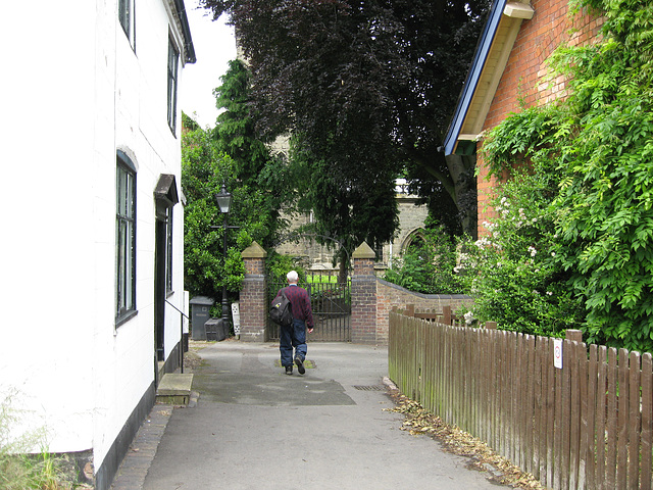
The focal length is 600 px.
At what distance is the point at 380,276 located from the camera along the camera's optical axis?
1847 cm

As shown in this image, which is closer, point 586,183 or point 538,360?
point 538,360

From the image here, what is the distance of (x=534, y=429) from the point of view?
5117 mm

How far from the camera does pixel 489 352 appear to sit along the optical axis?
238 inches

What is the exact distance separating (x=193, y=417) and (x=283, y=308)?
10.8 feet

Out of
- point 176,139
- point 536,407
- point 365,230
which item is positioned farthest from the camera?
point 365,230

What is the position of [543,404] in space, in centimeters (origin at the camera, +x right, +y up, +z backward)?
(180, -132, -496)

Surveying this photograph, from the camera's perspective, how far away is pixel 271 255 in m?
19.3

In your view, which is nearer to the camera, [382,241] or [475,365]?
[475,365]

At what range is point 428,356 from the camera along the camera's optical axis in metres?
7.92

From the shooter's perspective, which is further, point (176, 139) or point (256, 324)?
point (256, 324)

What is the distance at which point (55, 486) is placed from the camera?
399cm

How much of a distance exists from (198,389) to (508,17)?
7.38 meters

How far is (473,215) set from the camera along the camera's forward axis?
1606cm

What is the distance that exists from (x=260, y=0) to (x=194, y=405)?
10.2 m

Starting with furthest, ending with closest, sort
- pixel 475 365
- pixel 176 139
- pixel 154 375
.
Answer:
pixel 176 139, pixel 154 375, pixel 475 365

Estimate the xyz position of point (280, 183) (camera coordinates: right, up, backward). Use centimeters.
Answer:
(-158, 210, -2036)

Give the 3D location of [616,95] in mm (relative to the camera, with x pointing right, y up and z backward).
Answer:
(3107, 1600, -6410)

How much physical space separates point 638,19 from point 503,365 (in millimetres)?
3802

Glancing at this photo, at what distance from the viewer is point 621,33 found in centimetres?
656

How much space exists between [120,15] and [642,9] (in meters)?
5.28

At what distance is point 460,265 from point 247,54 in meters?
9.93

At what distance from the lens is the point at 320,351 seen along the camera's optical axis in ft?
46.7
